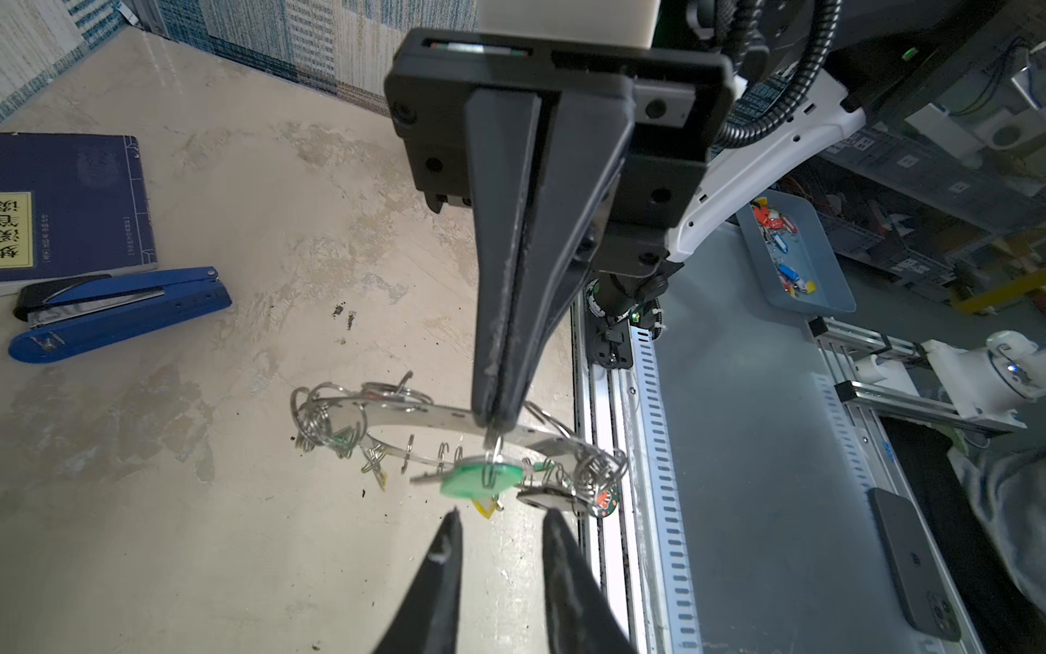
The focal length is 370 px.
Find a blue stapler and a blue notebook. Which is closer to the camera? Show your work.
Blue stapler: at (89, 312), depth ≈ 33.3 cm
Blue notebook: at (74, 210), depth ≈ 38.5 cm
Comparison: 33.3 < 38.5
Closer: blue stapler
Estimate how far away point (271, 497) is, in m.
0.335
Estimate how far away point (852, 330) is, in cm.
71.3
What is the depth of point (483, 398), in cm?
8.7
